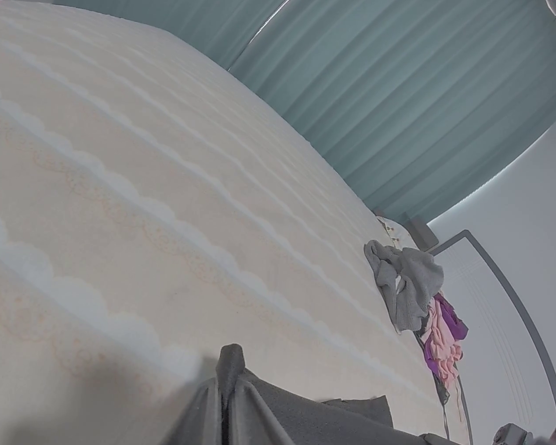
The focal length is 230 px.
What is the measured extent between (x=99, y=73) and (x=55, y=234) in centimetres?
24.0

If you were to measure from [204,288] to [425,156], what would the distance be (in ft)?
5.765

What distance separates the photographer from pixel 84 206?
95 millimetres

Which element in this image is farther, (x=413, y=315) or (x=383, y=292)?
(x=383, y=292)

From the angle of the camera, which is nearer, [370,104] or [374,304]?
[374,304]

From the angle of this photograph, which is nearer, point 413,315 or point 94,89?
point 94,89

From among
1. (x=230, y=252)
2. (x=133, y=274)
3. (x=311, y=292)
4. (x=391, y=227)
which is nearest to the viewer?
(x=133, y=274)

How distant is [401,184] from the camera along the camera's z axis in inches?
62.06

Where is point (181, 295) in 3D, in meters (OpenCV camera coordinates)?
(-0.050, 0.038, 0.109)

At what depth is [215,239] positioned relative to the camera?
6.25 inches

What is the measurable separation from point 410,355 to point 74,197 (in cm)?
54.4

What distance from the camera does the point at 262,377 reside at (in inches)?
4.44

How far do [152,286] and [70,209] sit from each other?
0.061 m

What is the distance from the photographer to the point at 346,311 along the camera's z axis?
0.826ft

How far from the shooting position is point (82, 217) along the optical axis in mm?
91

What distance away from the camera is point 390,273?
17.78 inches

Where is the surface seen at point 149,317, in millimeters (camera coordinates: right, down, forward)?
(-58, 43, 88)

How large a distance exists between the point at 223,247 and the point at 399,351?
0.362m

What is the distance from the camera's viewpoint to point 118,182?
0.406 feet

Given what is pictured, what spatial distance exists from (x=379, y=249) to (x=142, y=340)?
0.536 meters

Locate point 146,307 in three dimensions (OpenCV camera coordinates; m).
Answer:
(-0.061, 0.039, 0.090)

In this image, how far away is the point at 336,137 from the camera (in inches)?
57.39

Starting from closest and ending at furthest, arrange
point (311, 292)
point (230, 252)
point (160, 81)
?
1. point (230, 252)
2. point (311, 292)
3. point (160, 81)
